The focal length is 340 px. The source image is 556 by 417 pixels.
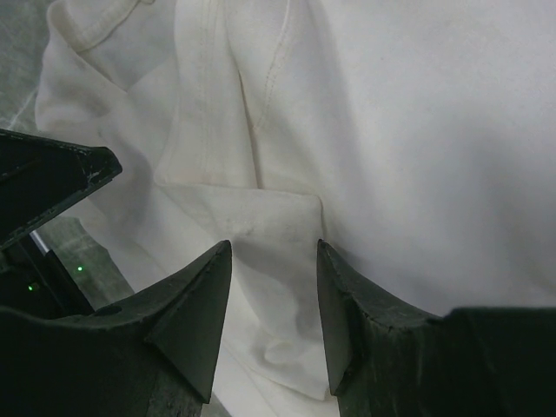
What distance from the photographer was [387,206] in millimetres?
135

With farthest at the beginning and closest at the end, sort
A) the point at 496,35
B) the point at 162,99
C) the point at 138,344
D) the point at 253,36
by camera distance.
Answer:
the point at 162,99, the point at 253,36, the point at 496,35, the point at 138,344

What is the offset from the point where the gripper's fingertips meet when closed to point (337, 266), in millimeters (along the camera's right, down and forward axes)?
(22, 1, -39)

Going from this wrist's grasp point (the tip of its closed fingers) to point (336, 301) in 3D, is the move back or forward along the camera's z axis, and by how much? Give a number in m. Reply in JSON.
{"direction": "back", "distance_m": 0.059}

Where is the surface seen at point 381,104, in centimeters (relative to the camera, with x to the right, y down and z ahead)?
(3.7, -3.9, 12.9)

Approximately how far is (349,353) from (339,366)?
0.018 m

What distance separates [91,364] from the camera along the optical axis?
5.0cm

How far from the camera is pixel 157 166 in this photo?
0.583 ft

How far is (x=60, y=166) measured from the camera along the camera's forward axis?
15.8 centimetres

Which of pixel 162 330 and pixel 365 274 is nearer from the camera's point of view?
pixel 162 330

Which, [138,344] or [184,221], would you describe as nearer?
[138,344]

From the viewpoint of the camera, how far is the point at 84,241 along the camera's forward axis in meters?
0.257

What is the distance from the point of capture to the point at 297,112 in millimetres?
134

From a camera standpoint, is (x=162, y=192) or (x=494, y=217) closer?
(x=494, y=217)

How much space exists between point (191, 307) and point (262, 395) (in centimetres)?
12.4

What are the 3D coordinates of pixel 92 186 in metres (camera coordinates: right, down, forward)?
(-0.095, -0.010, 0.166)

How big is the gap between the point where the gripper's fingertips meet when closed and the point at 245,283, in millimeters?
33

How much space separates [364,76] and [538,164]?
0.218 feet

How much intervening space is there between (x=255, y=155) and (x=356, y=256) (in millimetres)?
63

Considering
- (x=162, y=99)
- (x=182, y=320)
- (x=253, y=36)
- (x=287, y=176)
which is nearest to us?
(x=182, y=320)

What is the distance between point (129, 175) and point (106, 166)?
0.036m

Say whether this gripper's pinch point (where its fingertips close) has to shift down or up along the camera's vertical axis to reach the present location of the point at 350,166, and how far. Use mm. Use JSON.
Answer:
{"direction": "up", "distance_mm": 35}

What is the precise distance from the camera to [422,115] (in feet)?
0.404

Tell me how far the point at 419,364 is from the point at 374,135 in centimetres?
10.2

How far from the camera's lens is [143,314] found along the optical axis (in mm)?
71

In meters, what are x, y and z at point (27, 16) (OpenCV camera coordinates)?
(-0.172, -0.127, 0.225)

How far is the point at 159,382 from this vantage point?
68mm
